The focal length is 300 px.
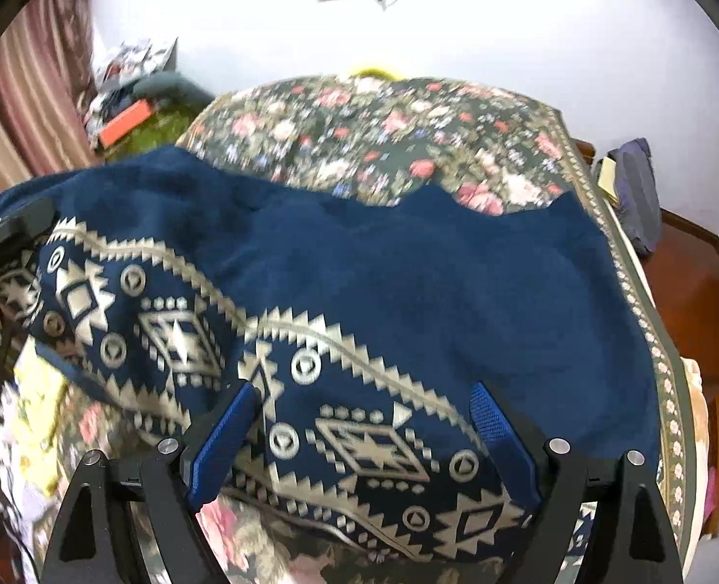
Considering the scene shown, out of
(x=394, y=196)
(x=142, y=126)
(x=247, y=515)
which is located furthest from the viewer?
(x=142, y=126)

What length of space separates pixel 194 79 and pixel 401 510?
6.016 feet

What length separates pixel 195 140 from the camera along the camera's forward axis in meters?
0.41

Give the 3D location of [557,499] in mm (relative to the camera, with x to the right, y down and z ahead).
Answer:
(45, 46, 44)

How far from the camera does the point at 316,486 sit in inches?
3.72

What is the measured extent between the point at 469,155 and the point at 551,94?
3.281 feet

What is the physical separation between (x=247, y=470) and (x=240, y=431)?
2.4 cm

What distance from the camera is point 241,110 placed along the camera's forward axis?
441mm

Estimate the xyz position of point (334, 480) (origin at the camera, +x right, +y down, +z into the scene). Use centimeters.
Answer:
(-1.0, 7.0, 9.6)

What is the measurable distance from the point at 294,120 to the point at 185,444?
506 mm

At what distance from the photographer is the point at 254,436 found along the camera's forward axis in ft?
0.33

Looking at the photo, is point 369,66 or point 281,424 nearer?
point 281,424

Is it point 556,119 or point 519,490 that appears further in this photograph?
point 556,119

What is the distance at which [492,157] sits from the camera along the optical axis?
0.33 metres

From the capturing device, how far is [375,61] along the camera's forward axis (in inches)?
37.64

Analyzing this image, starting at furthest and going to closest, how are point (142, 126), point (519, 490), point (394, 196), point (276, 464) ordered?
point (142, 126)
point (394, 196)
point (276, 464)
point (519, 490)

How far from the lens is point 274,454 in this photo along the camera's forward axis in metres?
0.10

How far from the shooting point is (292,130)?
1.416 feet

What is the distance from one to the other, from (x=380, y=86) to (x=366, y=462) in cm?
59.1

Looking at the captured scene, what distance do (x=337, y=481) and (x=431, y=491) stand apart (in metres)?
0.04

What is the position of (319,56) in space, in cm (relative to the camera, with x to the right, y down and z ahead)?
(-17.1, -100.5, 98.1)

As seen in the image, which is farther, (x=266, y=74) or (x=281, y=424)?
(x=266, y=74)

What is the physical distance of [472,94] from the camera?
15.54 inches
